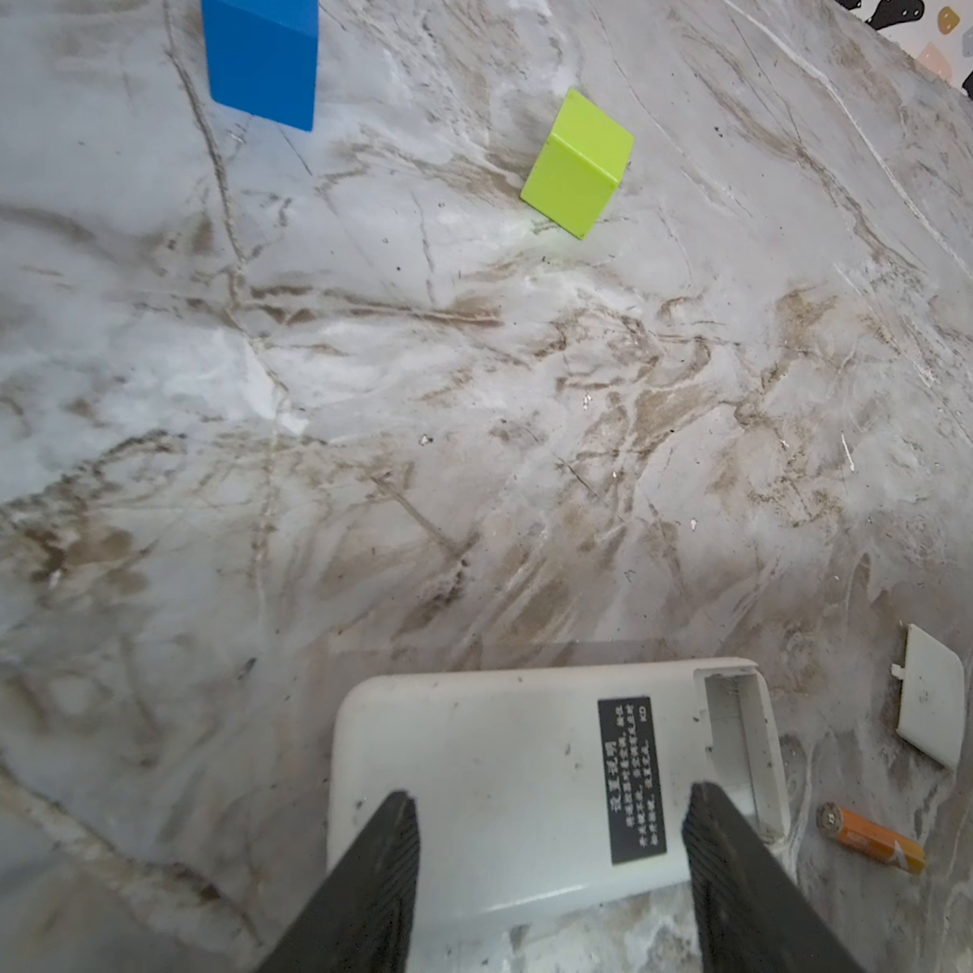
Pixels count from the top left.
### Which direction of camera yaw, right or left, would bring the loose cover at (929, 708) closer to the middle of the image?
Right

### Which way, right or left, should the robot turn its wrist to bring the loose cover at (929, 708) to the middle of the picture?
Right

